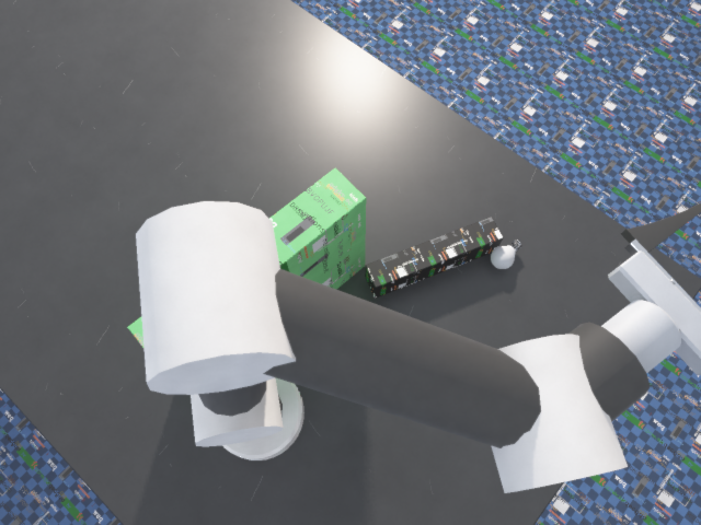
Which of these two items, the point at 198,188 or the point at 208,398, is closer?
the point at 208,398

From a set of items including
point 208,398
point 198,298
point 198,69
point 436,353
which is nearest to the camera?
point 198,298

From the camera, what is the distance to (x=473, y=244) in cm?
80.3

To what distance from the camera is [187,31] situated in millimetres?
1013

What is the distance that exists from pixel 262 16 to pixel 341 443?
71.9 cm

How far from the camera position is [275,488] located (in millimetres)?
733

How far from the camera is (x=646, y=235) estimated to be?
47.6 cm

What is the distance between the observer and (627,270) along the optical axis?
459mm

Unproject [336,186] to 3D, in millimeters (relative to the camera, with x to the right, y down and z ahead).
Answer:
(-15, -85, 664)

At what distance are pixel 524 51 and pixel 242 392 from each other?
185.1cm

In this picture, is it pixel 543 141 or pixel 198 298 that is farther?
pixel 543 141

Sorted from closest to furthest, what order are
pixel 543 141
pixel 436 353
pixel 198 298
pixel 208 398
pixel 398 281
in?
pixel 198 298, pixel 436 353, pixel 208 398, pixel 398 281, pixel 543 141

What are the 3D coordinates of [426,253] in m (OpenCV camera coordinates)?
(0.102, -0.013, 0.800)

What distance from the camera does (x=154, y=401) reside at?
77.5cm

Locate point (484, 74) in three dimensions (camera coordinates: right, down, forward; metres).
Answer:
(0.443, -0.620, 1.965)

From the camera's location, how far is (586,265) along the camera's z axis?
839mm

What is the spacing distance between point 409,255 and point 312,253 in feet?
0.589

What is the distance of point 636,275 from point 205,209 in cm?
32.7

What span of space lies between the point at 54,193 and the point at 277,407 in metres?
0.543

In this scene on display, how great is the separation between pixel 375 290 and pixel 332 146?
259 mm

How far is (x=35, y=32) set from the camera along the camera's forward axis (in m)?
1.017

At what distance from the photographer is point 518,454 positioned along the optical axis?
1.325ft
